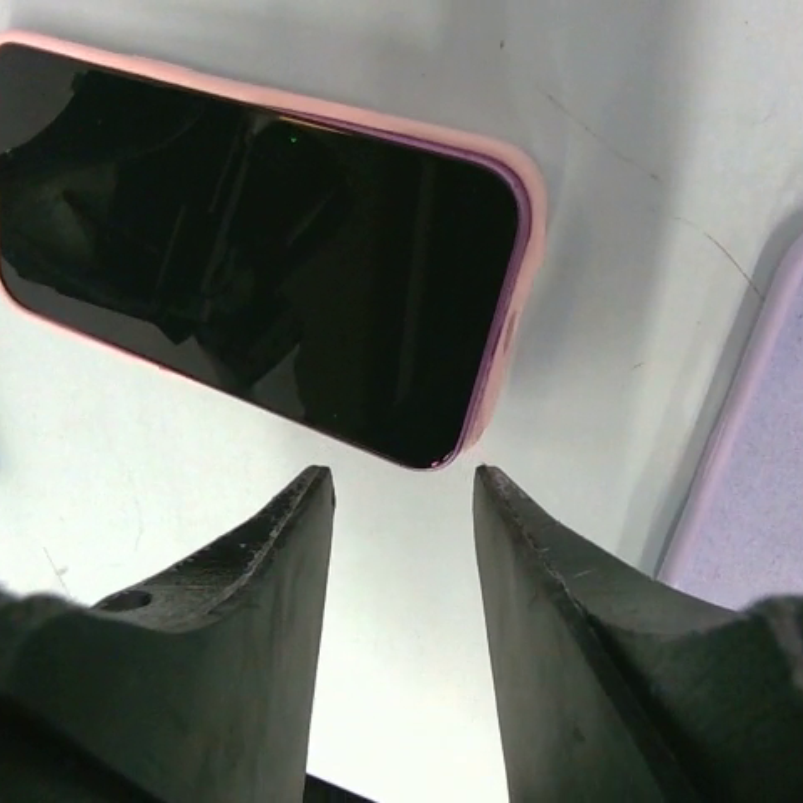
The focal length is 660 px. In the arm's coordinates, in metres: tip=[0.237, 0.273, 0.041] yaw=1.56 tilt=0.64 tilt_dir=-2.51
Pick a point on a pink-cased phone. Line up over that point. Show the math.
Pink-cased phone: at (494, 154)
Spot straight below the gripper: (421, 459)
Gap right in the picture ≈ 0.011 m
Gap up in the picture ≈ 0.069 m
Picture right, in the arm's axes = (cos(yaw), sin(yaw)) = (cos(1.56), sin(1.56)) = (0.011, 1.000)
Picture up, in the arm's axes = (-sin(yaw), cos(yaw)) = (-1.000, 0.011)
Move = gap right × picture right + gap up × picture up = 0.011 × (0.011, 1.000) + 0.069 × (-1.000, 0.011) = (-0.069, 0.012) m
Target = tip + move = (0.237, 0.273) + (-0.069, 0.012) = (0.168, 0.285) m
Length of the move = √((-0.069)² + 0.012²) = 0.070 m
Lined up to begin with (within 0.02 m)? 0.070 ≥ 0.02, so no
